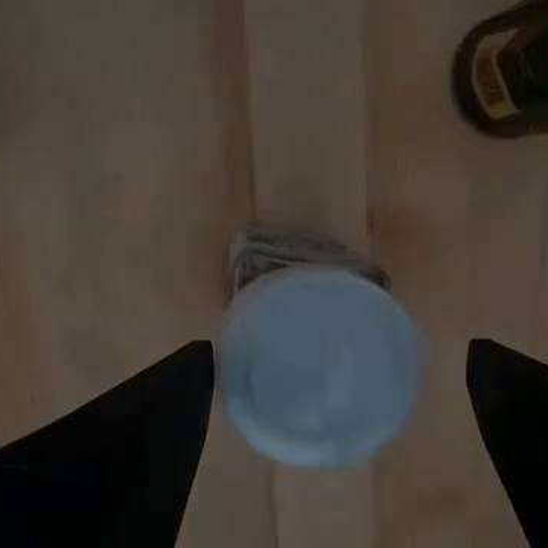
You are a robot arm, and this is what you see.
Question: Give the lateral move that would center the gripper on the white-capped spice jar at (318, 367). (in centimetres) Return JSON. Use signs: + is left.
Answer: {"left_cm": 0.6}

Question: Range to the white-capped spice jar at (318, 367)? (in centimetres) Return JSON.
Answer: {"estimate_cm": 10.9}

